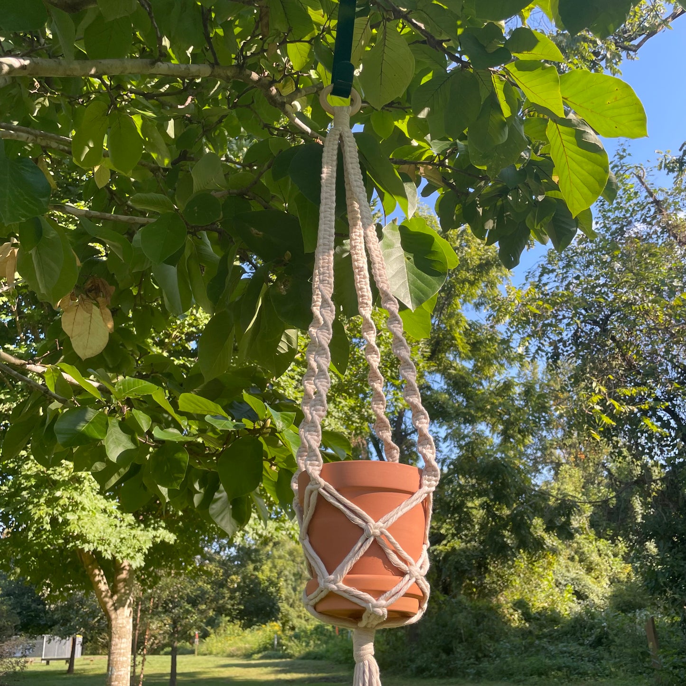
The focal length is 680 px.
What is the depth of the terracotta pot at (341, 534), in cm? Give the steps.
Endpoints: (354, 460), (354, 624)
Real size ≈ 20.8 cm
Size in pixels = 624 - 460 = 164 px
Distance from the camera = focal length · real size / size in pixels = 680 · 20.8 / 164 = 86.2 cm
